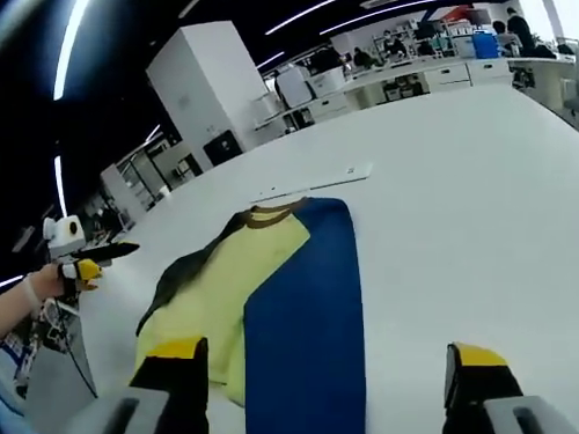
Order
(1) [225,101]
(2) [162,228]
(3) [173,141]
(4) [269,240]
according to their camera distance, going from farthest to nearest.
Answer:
(3) [173,141], (1) [225,101], (2) [162,228], (4) [269,240]

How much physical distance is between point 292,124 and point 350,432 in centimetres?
341.1

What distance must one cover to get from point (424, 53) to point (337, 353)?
5.994 metres

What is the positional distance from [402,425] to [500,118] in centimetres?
57.9

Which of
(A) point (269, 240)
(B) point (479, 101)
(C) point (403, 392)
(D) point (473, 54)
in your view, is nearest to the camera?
(C) point (403, 392)

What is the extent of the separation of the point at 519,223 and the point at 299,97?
243.7 cm

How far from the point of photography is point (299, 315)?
216 millimetres

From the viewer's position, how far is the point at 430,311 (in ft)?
0.541

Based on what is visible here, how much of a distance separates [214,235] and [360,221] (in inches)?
13.62

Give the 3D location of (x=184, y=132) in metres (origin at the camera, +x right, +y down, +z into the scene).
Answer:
(-1.479, -1.167, 3.032)

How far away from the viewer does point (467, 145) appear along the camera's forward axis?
1.089ft

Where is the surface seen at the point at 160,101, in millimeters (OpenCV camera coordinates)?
(-1921, -1669, 2902)

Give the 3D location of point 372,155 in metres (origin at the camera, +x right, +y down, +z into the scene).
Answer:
(0.167, -0.128, 0.470)

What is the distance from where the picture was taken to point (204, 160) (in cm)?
317.5

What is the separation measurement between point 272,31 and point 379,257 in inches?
216.00

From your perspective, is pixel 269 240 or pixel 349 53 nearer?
pixel 269 240

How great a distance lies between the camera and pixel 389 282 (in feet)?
0.694

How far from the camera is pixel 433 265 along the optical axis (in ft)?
0.651

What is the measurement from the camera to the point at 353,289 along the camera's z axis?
0.221 meters

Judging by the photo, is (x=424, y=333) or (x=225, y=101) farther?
(x=225, y=101)

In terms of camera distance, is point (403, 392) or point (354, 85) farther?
point (354, 85)

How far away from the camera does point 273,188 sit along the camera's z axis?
580 mm

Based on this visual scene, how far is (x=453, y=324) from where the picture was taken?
144mm
